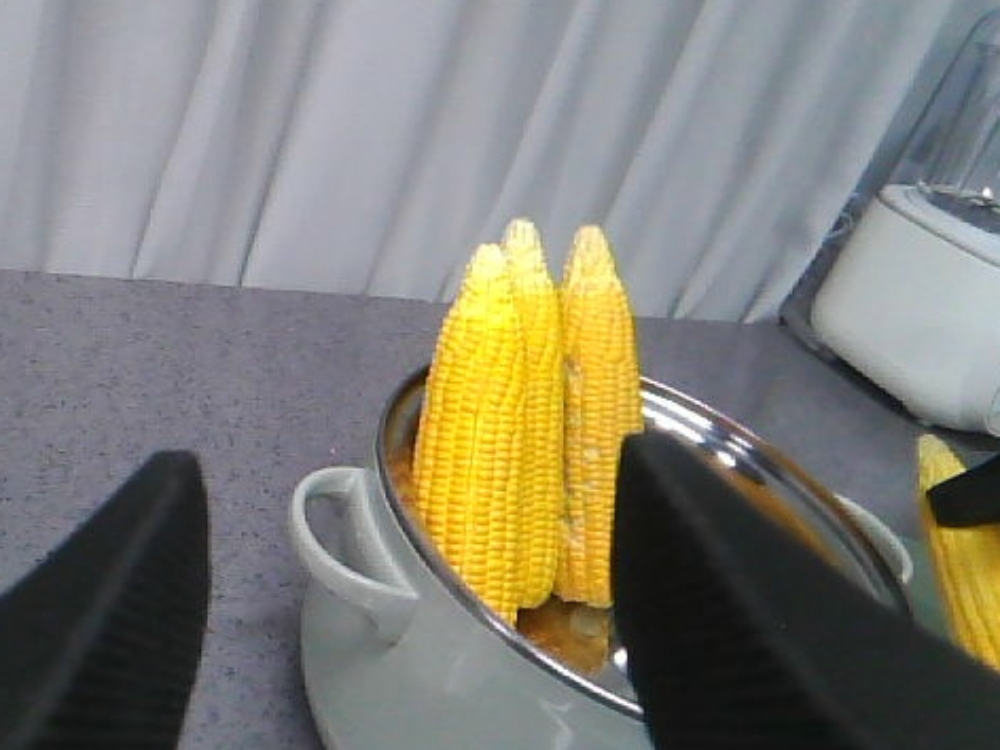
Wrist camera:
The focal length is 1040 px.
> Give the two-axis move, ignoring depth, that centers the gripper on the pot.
right: 1.5 centimetres; down: 21.6 centimetres
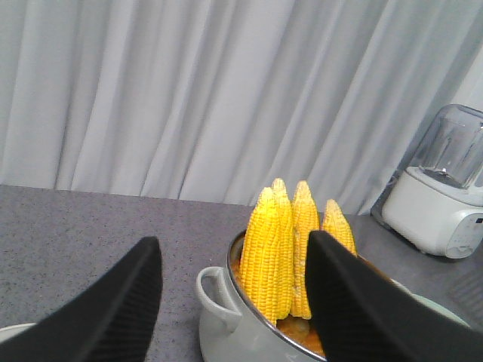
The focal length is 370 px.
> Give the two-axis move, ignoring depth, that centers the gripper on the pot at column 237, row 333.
right: 0.9 centimetres; down: 22.4 centimetres
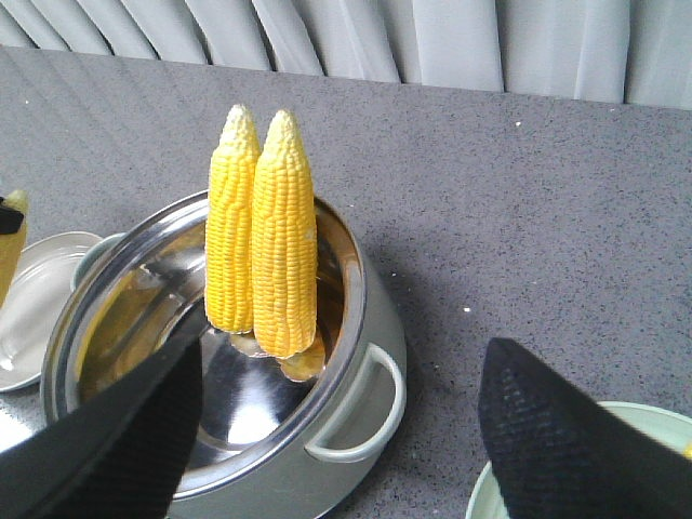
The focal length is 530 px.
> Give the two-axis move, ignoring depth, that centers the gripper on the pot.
left: 3.1 centimetres; down: 13.8 centimetres
